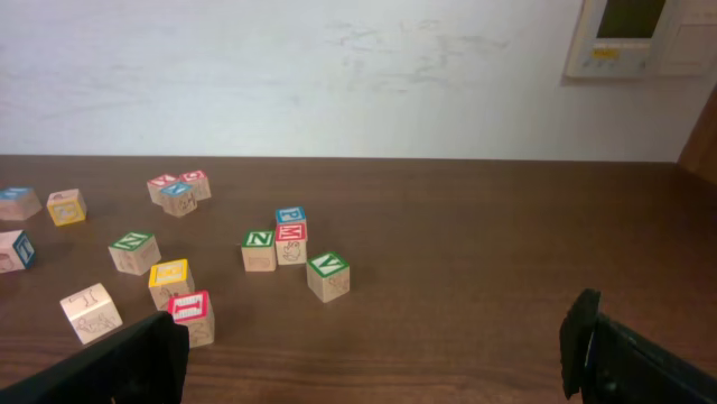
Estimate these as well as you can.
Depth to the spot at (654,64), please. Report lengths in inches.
21.5 in.
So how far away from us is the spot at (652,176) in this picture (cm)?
58.3 cm.
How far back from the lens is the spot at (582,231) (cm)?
44.4 cm.
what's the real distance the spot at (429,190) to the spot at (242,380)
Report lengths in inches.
14.2 in.
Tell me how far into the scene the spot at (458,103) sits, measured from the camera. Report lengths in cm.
58.4 cm.
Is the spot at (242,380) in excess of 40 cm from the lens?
No.
